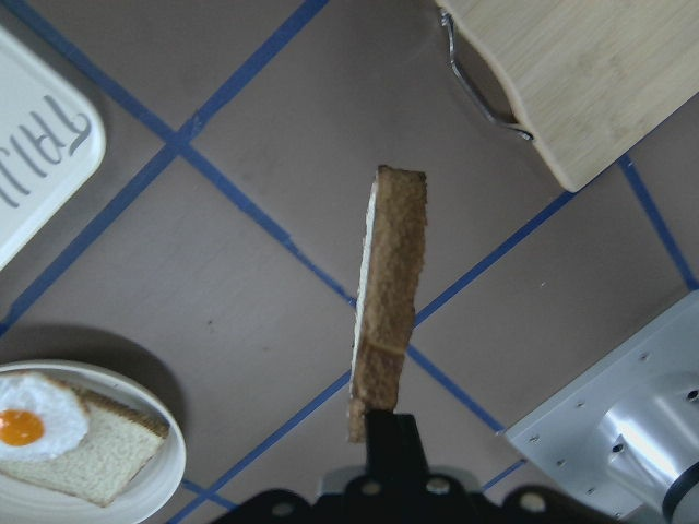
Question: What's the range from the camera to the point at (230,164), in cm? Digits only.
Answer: 35

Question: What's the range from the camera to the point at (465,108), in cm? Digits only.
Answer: 36

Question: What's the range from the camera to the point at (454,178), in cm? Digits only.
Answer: 38

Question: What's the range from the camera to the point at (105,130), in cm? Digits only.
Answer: 32

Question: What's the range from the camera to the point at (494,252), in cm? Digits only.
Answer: 42

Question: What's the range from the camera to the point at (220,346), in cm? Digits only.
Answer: 41

